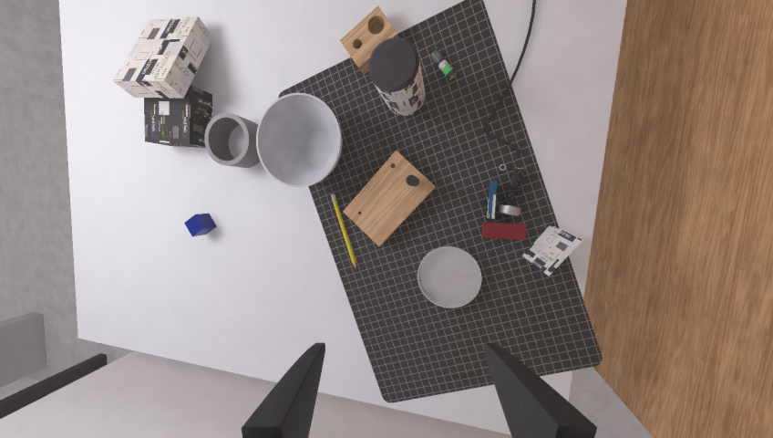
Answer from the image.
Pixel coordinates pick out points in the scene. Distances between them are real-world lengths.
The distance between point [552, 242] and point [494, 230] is 3.3in.
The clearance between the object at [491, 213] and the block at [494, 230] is 0.3in.
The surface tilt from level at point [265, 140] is 72 degrees.
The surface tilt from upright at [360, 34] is 89 degrees.
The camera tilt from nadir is 13 degrees.
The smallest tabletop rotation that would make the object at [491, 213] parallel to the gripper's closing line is 88 degrees.
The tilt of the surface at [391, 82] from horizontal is 2 degrees.
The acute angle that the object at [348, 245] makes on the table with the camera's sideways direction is 72 degrees.
